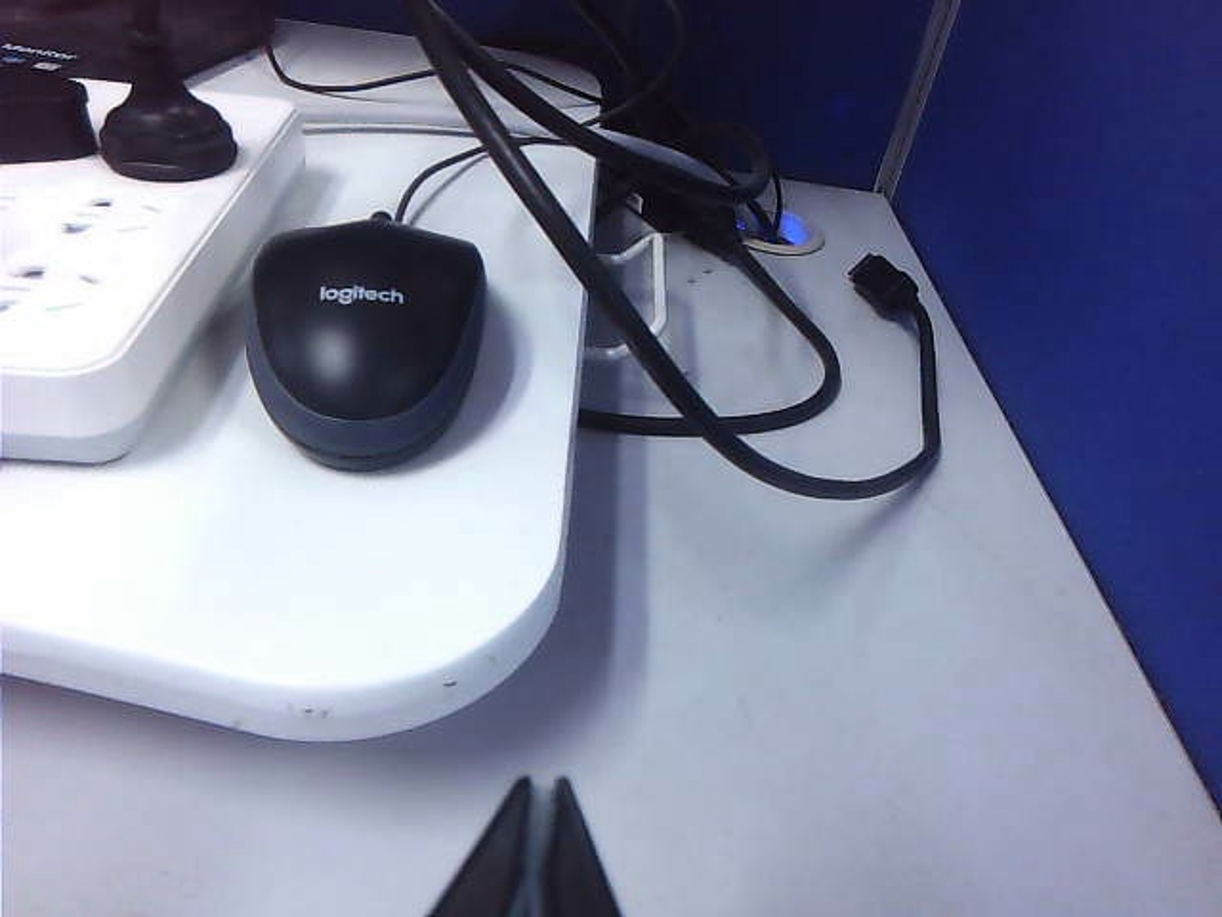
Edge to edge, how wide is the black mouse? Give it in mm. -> About 57 mm
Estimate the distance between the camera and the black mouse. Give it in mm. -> About 208 mm
